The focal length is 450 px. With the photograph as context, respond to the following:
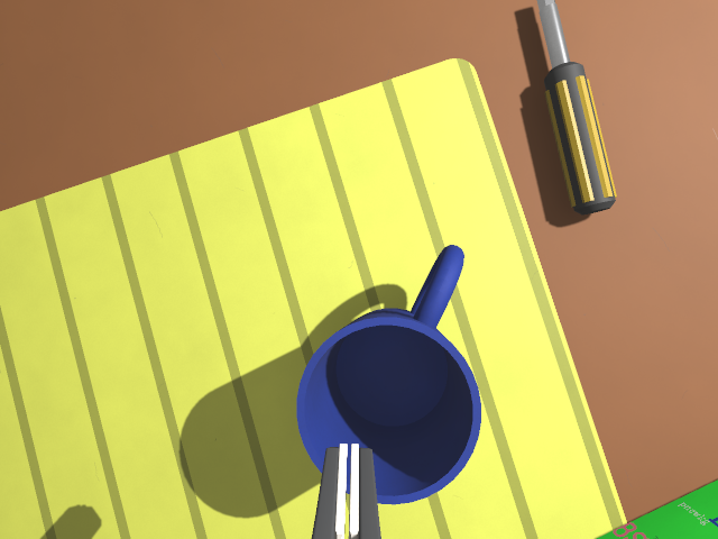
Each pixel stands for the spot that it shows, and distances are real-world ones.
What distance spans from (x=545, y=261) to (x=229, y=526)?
0.761 feet

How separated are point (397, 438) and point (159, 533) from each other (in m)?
0.154

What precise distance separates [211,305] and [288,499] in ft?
0.387

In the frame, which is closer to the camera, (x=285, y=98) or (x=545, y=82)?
(x=545, y=82)

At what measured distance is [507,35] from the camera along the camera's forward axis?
256 mm

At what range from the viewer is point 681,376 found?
0.239 metres

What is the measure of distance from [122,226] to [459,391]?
8.45 inches

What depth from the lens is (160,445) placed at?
26.2cm

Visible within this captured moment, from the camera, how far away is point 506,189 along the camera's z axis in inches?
9.90

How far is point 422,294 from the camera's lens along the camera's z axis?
22.8 centimetres

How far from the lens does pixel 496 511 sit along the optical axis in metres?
0.244

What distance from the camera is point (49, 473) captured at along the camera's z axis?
0.876 ft

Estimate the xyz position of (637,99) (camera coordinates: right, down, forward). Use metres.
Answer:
(0.153, -0.093, 0.248)

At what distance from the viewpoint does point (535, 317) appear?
9.72 inches

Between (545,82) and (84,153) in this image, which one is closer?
(545,82)

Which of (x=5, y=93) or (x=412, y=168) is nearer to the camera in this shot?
(x=412, y=168)

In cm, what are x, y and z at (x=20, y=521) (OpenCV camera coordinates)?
(-20.0, 14.9, 26.7)
